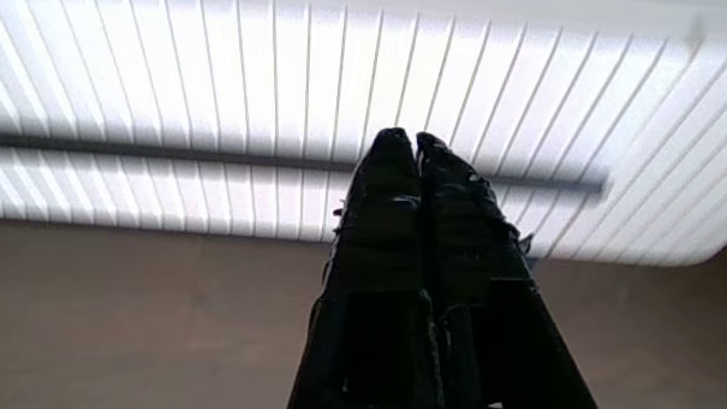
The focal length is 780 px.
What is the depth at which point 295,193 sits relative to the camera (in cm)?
63.7

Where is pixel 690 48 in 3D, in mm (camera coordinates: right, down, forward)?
(199, -95, 473)

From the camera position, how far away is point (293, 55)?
489mm

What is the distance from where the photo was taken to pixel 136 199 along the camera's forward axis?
67.4 cm

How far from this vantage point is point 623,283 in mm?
861

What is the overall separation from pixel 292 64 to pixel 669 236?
39.0cm

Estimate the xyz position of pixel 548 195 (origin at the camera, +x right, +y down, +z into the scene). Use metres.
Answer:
(0.143, -0.007, 0.604)

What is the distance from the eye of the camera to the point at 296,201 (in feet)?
2.144

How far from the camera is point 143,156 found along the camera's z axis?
0.586m

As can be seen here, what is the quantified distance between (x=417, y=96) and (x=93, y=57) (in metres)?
0.216

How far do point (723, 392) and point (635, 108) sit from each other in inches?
17.17

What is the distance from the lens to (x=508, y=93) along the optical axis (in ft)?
1.683

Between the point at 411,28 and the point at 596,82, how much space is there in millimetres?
130

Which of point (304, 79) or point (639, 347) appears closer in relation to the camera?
point (304, 79)

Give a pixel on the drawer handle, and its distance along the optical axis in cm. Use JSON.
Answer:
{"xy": [208, 158], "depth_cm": 58.8}

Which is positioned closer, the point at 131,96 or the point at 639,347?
the point at 131,96

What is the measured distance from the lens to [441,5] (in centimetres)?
46.0
